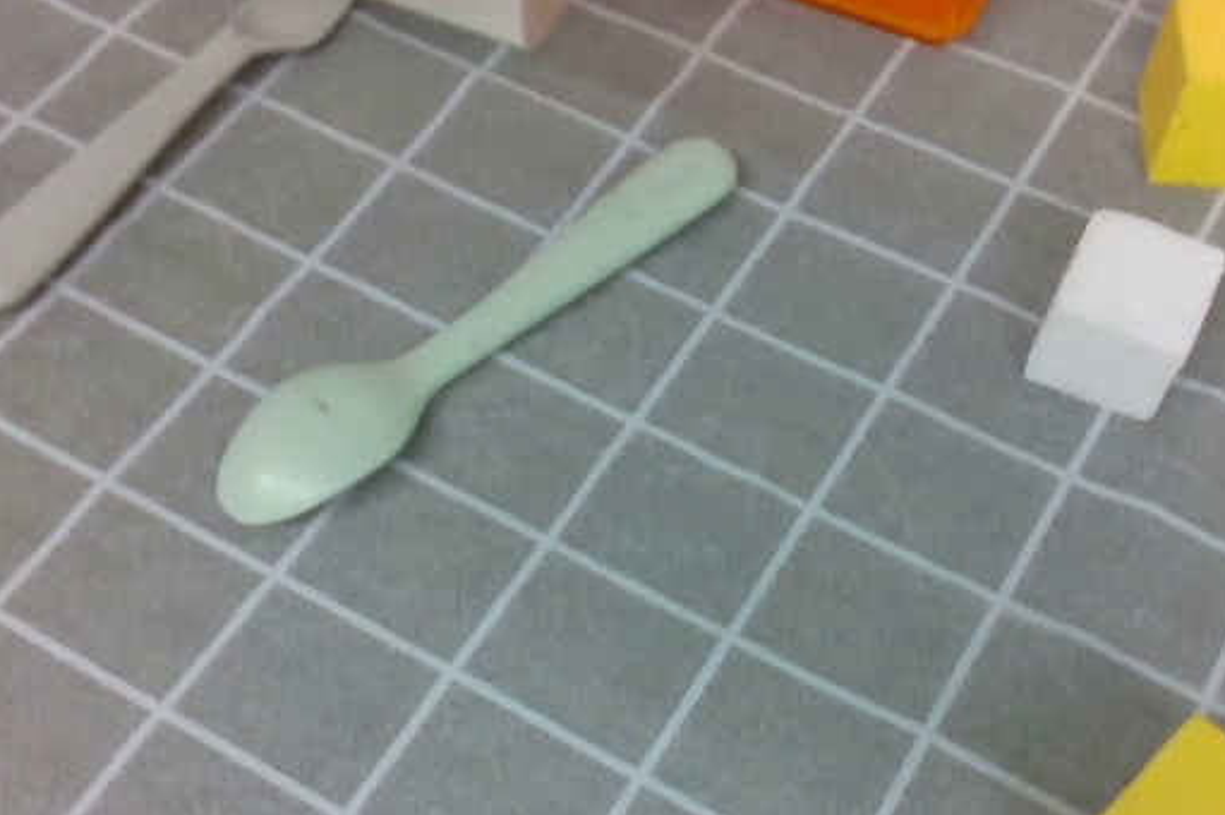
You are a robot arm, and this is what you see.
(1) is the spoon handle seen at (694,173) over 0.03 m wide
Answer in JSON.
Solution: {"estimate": false}
